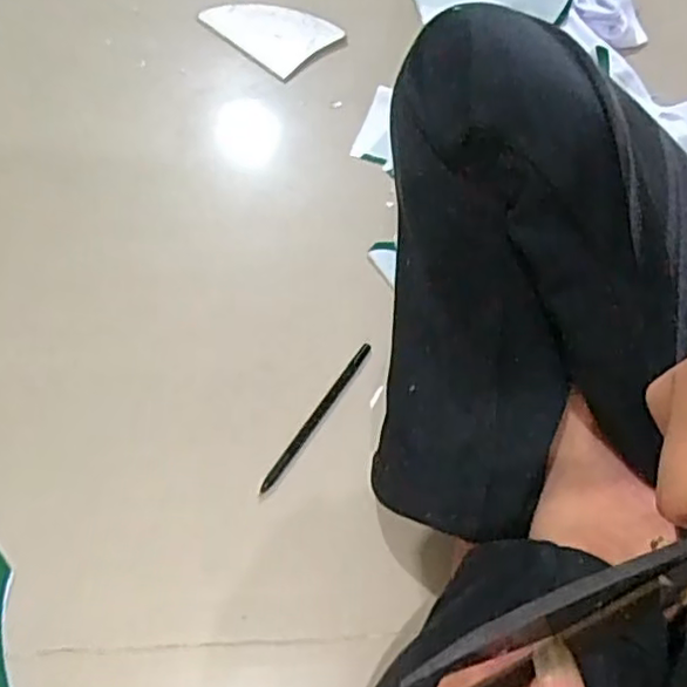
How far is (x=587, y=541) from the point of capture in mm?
428

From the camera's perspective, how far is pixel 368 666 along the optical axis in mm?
505

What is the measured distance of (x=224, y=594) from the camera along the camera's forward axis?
20.65 inches

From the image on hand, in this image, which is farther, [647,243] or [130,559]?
[130,559]

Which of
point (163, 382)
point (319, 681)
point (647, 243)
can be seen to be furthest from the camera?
point (163, 382)

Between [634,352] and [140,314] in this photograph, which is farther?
[140,314]

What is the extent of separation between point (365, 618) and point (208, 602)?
4.36 inches

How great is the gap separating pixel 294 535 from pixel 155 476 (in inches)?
4.41

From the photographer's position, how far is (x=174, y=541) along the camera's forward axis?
534mm

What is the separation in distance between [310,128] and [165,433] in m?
0.29

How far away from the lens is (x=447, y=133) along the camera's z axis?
44.5 cm

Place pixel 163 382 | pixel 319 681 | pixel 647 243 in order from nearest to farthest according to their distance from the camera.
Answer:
1. pixel 647 243
2. pixel 319 681
3. pixel 163 382

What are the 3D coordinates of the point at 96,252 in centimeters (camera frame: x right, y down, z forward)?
(-19.5, -7.4, 57.9)

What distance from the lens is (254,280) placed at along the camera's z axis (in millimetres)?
583

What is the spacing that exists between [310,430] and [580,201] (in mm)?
261

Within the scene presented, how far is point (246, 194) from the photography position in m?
0.60

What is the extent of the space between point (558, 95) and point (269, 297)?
0.27 m

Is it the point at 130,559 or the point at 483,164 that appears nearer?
the point at 483,164

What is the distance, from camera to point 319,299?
0.58m

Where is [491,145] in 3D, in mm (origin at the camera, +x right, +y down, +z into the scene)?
(94, -125, 439)

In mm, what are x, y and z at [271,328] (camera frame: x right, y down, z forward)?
(-56, -13, 574)

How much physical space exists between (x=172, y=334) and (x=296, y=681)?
26.6 centimetres

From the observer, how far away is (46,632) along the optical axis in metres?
0.51
